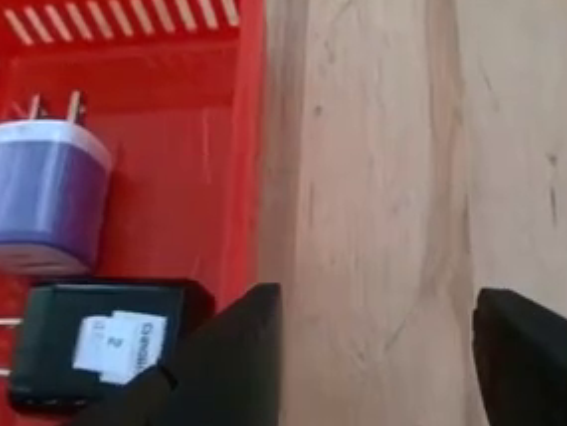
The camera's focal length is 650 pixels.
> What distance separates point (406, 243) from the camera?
0.163 m.
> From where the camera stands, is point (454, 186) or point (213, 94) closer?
Point (454, 186).
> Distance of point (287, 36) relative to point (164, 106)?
0.042 m.
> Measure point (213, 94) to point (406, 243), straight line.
0.073 m.
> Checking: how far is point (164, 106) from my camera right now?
0.195 m.
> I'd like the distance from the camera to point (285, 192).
0.175 m.
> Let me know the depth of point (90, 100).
0.200 m.
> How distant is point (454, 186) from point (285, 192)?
0.045 m.
